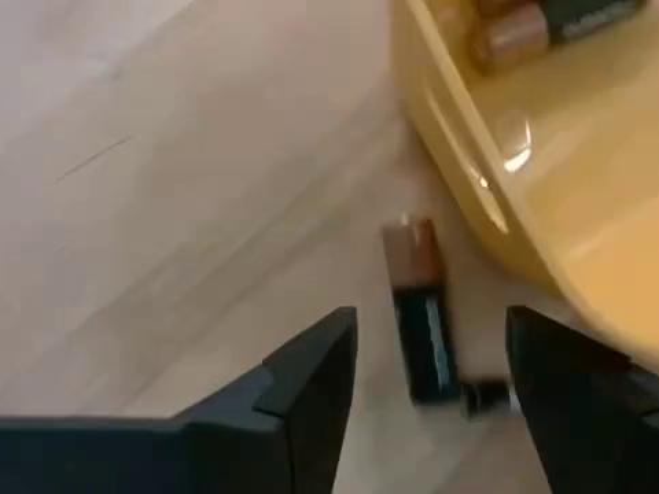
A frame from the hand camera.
1. What is the remaining forward travel for the fingers to reach the yellow tray near 633,157? Round it.
4 centimeters
2. which way to nudge the arm for the yellow tray near 633,157, left or right
Right
3. wrist view, how much up or down to line the jaws with the yellow tray near 633,157? Round it.
Up by 4 centimeters
